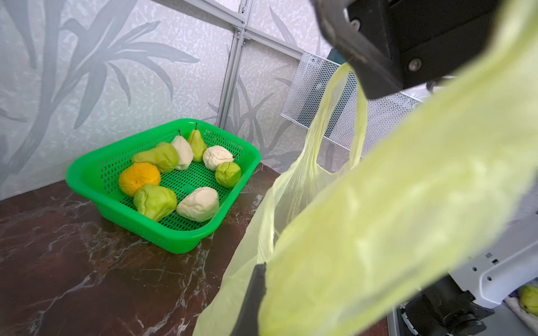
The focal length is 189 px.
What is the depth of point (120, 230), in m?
0.35
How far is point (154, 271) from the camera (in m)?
0.32
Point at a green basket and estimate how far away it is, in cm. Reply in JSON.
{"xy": [86, 178], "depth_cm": 32.1}
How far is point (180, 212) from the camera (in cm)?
39.2
